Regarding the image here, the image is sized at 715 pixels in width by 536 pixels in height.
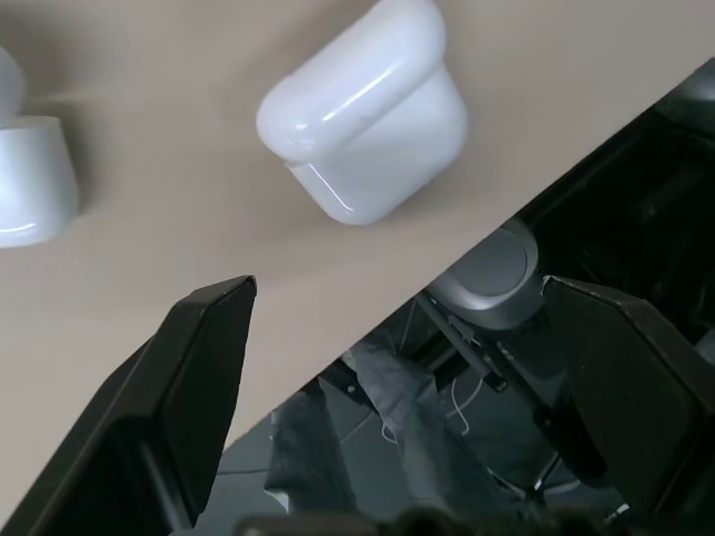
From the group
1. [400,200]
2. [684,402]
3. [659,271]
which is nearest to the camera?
[684,402]

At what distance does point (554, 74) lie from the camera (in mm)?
135

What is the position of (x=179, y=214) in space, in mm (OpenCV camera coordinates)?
(-50, -16, 123)

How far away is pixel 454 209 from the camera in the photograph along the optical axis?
0.15 meters

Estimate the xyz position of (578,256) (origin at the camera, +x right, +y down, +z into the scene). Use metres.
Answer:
(0.163, -0.010, 0.319)

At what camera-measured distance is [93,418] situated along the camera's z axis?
6.0 centimetres

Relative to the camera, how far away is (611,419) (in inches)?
3.02

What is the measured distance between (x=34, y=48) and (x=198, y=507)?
105mm

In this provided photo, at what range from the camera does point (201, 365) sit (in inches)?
2.77

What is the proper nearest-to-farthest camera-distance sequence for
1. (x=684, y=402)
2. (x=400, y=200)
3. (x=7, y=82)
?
(x=684, y=402)
(x=7, y=82)
(x=400, y=200)

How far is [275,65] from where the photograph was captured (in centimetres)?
11.3

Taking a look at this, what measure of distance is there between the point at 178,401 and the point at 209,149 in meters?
0.08

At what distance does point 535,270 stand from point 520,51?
21.9cm

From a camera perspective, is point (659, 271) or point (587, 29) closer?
point (587, 29)

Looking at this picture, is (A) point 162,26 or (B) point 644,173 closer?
(A) point 162,26

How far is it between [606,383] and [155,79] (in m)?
0.12

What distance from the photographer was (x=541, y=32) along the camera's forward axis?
128 mm

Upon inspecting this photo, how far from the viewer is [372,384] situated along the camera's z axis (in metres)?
0.98

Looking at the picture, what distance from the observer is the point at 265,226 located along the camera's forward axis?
0.13 metres

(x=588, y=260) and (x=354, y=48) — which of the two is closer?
(x=354, y=48)

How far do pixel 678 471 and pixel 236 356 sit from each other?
0.08 m

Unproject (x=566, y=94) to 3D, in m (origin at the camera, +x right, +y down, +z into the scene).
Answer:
(0.068, -0.057, 0.139)

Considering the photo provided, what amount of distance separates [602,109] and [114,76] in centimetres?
14.8
